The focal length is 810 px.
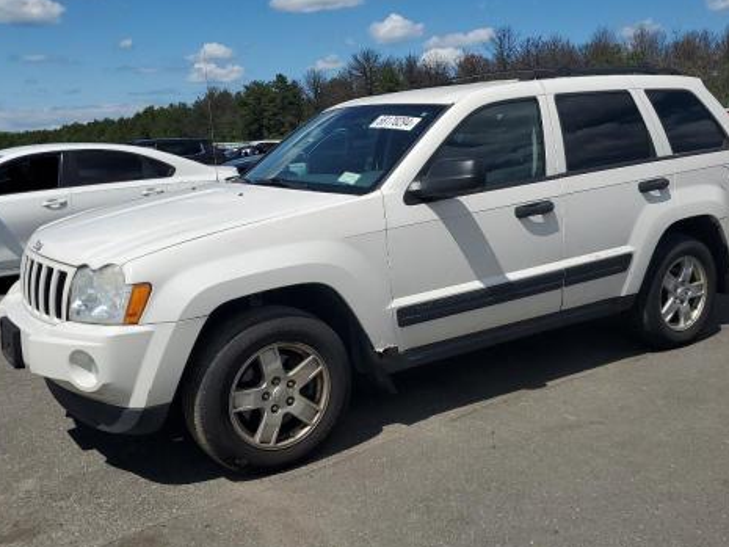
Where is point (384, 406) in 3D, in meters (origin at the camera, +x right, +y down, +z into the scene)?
(0.12, 0.79, 4.77)

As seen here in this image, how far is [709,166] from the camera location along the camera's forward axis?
5.49 metres

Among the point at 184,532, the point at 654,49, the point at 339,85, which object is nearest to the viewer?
the point at 184,532

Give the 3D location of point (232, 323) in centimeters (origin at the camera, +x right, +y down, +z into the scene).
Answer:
(-60, 23, 376)

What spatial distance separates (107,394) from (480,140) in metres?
2.37

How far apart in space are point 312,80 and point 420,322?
40.4m

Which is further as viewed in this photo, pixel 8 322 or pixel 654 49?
pixel 654 49

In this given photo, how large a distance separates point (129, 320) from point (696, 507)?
257 centimetres

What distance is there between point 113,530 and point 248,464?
67 centimetres

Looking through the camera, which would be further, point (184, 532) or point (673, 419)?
point (673, 419)

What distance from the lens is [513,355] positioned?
560cm

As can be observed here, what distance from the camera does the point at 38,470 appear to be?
164 inches

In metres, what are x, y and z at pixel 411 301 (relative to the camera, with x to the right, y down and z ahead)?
(0.25, 0.15, 4.21)

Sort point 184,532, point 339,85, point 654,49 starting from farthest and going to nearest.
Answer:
point 654,49 → point 339,85 → point 184,532

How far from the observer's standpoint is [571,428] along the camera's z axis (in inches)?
168

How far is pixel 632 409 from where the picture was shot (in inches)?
177

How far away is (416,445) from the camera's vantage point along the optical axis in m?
4.16

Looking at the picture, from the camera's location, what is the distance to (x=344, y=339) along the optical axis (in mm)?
4266

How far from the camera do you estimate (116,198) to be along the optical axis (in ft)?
30.3

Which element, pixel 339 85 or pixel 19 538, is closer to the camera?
pixel 19 538

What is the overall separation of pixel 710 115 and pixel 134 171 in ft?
21.1

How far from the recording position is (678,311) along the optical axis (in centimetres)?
553

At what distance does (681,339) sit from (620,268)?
2.92ft
